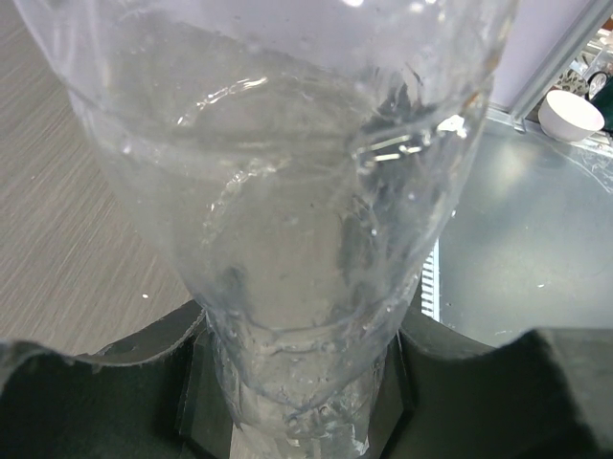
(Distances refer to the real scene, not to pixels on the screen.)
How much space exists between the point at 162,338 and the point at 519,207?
62.3 cm

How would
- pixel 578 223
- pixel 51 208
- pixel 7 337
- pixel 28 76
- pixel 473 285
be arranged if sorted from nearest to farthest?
pixel 7 337 < pixel 51 208 < pixel 473 285 < pixel 28 76 < pixel 578 223

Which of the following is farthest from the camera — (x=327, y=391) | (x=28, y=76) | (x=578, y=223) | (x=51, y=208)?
(x=578, y=223)

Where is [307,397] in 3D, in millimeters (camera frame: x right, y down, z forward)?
(0, 30, 68)

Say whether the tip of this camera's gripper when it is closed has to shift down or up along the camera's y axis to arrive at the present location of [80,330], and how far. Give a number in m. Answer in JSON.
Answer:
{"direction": "down", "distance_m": 0.074}

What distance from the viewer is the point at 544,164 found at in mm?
664

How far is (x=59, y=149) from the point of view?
1.510 ft

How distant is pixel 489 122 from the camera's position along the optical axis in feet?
2.313

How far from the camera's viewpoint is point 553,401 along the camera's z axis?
0.036 metres

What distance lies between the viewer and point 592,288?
0.517 metres

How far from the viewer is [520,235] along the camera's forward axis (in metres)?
0.546

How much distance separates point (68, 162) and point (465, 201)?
1.779 ft

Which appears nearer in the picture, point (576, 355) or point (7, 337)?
point (576, 355)

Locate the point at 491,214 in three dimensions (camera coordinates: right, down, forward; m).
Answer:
(0.276, -0.025, 0.560)

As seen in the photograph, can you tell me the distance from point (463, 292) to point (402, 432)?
1.399 feet

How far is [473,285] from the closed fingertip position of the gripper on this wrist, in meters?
0.394

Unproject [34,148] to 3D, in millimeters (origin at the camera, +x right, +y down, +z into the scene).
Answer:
(-333, -101, 453)

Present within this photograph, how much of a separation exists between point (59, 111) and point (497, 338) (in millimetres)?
625

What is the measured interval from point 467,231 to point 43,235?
522 mm

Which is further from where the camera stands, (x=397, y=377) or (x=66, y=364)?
(x=397, y=377)

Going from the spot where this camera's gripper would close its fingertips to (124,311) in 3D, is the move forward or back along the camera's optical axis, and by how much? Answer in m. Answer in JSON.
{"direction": "forward", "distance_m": 0.217}

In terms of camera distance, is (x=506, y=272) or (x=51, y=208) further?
(x=506, y=272)

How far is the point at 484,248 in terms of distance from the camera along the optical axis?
51.6 centimetres

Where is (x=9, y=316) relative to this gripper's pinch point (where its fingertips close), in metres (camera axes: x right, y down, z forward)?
(-0.270, 0.060, 0.192)

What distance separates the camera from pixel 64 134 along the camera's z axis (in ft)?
1.559

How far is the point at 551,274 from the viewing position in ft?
1.688
